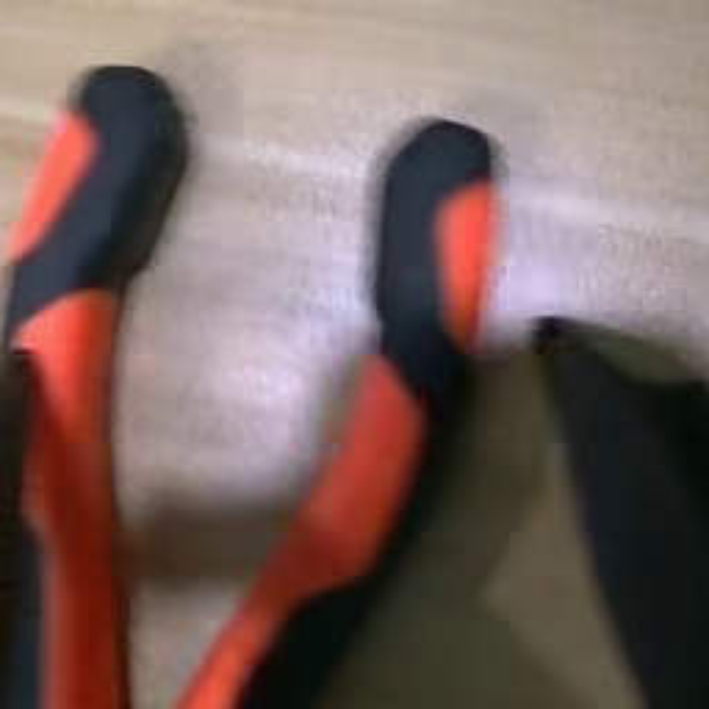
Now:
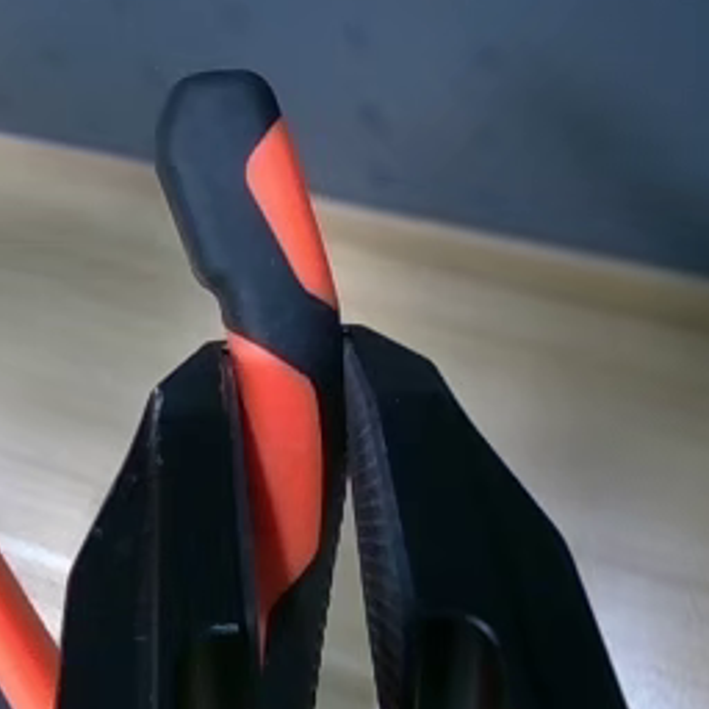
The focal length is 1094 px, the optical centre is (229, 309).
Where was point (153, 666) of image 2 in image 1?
on the gripper
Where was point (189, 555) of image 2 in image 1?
on the gripper
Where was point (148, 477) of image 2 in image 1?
on the gripper
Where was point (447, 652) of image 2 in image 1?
on the gripper
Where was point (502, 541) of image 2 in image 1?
on the gripper
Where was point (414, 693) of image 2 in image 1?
on the gripper
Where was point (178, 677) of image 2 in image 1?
on the gripper
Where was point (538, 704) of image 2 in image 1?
on the gripper
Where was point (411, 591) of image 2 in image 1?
on the gripper
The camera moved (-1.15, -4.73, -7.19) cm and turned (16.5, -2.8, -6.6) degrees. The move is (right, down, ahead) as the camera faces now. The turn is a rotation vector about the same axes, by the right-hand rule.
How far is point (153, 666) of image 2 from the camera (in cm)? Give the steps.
Same point in image 1: it moves with the camera, so can't triangulate
Depth by eye: about 8.2 cm
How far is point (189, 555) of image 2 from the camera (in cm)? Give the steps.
Same point in image 1: it moves with the camera, so can't triangulate
Depth by eye: about 9.3 cm
